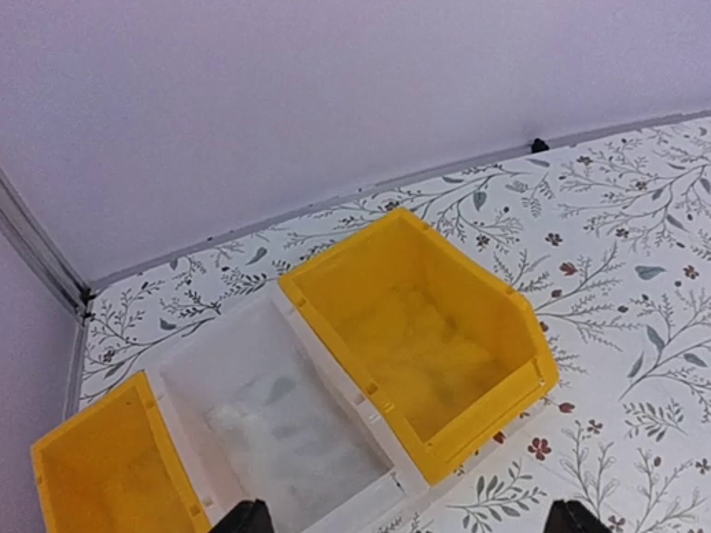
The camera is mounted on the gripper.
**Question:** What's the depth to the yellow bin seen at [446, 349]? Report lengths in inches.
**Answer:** 14.7

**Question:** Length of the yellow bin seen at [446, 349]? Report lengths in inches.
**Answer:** 7.0

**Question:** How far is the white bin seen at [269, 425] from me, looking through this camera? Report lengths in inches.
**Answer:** 13.7

